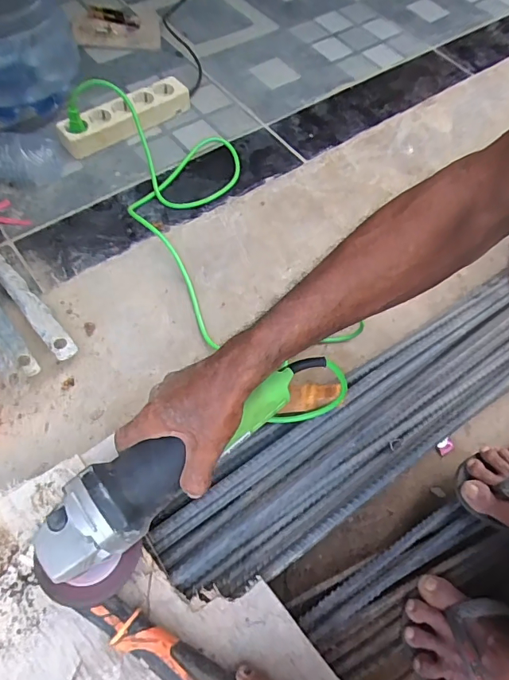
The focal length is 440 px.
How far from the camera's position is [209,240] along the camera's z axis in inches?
27.75

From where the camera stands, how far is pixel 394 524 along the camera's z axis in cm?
60.1

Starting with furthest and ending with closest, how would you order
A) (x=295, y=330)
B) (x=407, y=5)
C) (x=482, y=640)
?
(x=407, y=5) → (x=482, y=640) → (x=295, y=330)

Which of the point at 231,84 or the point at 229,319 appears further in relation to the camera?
the point at 231,84

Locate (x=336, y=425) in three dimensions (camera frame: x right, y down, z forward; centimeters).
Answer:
(10.3, 10.8, 56.0)

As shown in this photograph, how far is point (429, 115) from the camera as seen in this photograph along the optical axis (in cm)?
95.8

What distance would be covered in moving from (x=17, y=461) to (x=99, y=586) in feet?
0.740

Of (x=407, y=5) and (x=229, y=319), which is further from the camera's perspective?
(x=407, y=5)

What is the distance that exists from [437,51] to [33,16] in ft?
3.072

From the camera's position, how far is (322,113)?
2.975 feet

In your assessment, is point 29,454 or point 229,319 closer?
point 29,454

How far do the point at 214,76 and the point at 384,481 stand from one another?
805 mm

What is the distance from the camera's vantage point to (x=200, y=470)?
0.369m

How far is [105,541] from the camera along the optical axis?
356 millimetres

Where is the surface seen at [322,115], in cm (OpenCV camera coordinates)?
(13.8, -45.4, 89.9)

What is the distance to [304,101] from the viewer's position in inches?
36.25

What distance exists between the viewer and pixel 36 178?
2.333ft

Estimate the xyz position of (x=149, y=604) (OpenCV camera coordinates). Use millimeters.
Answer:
(-100, 253, 425)

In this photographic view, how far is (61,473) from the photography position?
47.1cm

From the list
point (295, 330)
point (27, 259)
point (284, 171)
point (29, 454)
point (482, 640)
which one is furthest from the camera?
point (284, 171)

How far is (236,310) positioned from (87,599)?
0.408 m

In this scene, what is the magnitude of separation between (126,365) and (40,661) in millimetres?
330

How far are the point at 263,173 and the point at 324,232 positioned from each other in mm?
159
